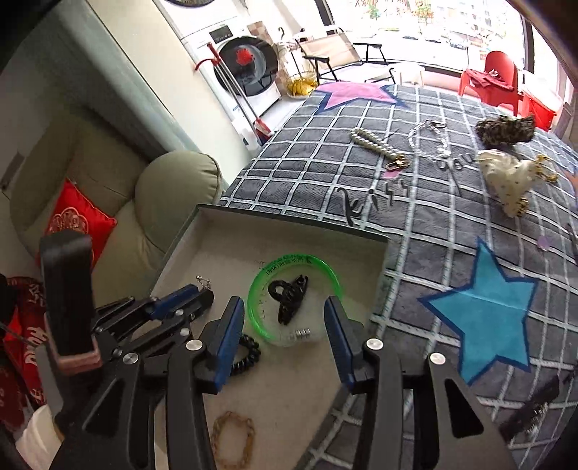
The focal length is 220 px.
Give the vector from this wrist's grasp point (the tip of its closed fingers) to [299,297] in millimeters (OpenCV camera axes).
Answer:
(12, 2, 38)

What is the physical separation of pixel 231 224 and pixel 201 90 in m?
0.96

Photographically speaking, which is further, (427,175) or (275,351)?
(427,175)

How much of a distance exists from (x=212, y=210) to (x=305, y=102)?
293mm

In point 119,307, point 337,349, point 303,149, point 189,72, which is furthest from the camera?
point 189,72

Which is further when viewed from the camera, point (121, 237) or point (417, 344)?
point (121, 237)

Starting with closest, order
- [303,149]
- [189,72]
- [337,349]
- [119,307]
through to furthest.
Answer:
[337,349]
[119,307]
[303,149]
[189,72]

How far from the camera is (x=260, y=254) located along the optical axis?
210 mm

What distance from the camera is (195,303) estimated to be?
182 millimetres

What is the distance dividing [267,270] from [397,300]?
110mm

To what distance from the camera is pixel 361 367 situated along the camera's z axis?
0.209ft

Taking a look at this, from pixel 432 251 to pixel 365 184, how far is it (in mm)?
98

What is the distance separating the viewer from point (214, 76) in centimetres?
103.8

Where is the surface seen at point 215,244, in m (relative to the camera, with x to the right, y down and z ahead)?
(-0.075, -0.003, 0.238)

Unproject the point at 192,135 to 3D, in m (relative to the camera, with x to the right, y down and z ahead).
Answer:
(-0.390, -0.482, 0.821)

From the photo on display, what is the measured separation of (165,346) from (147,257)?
39.4 centimetres

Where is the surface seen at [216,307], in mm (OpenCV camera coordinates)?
(-63, 58, 201)

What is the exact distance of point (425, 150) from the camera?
0.683 feet

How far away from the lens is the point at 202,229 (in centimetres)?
24.6

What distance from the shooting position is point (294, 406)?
0.14 m

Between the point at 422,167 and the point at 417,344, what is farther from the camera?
the point at 422,167

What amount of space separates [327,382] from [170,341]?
11.3 cm

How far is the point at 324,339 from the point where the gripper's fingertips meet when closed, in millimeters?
51

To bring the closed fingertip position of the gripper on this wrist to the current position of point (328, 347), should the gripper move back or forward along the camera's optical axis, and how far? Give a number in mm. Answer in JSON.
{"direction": "forward", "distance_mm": 21}

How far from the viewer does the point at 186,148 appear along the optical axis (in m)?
0.76

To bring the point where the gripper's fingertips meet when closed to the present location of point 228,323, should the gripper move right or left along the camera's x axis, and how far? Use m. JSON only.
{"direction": "left", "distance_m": 0.025}

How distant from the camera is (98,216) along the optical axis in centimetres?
60.7
